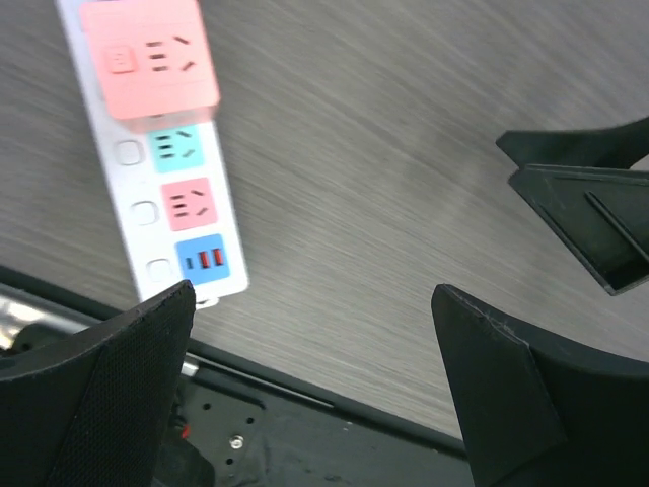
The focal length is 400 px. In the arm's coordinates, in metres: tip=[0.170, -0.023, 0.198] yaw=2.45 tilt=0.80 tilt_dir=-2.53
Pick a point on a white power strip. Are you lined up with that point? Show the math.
White power strip: pixel (152, 203)
Going straight down, the gripper lands at: (257, 242)
Error right in the image ~ -0.076 m
Error up in the image ~ 0.032 m
Image right, in the arm's axes = (cos(yaw), sin(yaw)) = (cos(2.45), sin(2.45)) = (-0.770, 0.638)
Image up, in the arm's axes = (-sin(yaw), cos(yaw)) = (-0.638, -0.770)
Move = error right * image right + error up * image up = -0.076 * (-0.770, 0.638) + 0.032 * (-0.638, -0.770) = (0.038, -0.073) m
Target = tip + move = (0.170, -0.023) + (0.038, -0.073) = (0.208, -0.096) m
Length of the move = sqrt(0.038**2 + (-0.073)**2) = 0.082 m
Lined up (within 0.02 m)? 0.082 >= 0.02, so no
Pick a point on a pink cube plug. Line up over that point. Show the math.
Pink cube plug: pixel (148, 56)
Going straight down, the gripper lands at: (257, 242)
Error right in the image ~ -0.067 m
Error up in the image ~ 0.111 m
Image right, in the arm's axes = (cos(yaw), sin(yaw)) = (cos(2.45), sin(2.45)) = (-0.770, 0.638)
Image up, in the arm's axes = (-sin(yaw), cos(yaw)) = (-0.638, -0.770)
Move = error right * image right + error up * image up = -0.067 * (-0.770, 0.638) + 0.111 * (-0.638, -0.770) = (-0.019, -0.128) m
Target = tip + move = (0.170, -0.023) + (-0.019, -0.128) = (0.151, -0.151) m
Length of the move = sqrt((-0.019)**2 + (-0.128)**2) = 0.129 m
Already lined up (within 0.02 m)? 0.129 >= 0.02, so no
